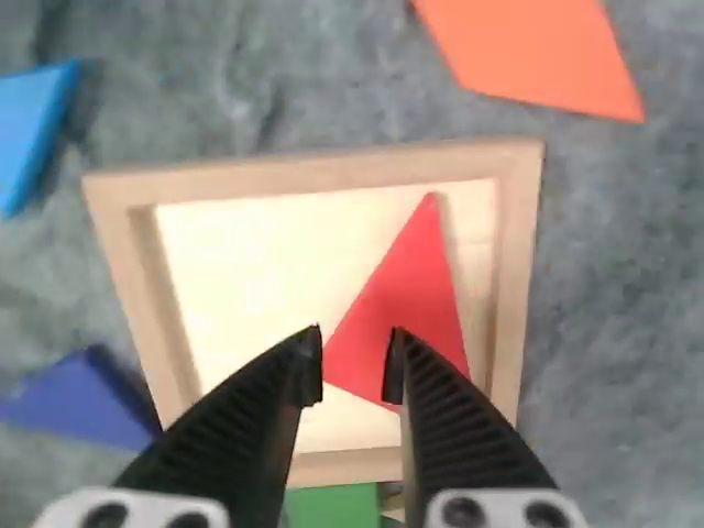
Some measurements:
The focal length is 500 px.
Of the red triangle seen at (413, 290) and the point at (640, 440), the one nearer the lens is the red triangle seen at (413, 290).
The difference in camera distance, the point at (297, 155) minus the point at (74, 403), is -0.025m.
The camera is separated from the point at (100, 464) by 0.192m.
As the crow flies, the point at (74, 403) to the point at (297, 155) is 0.112m.
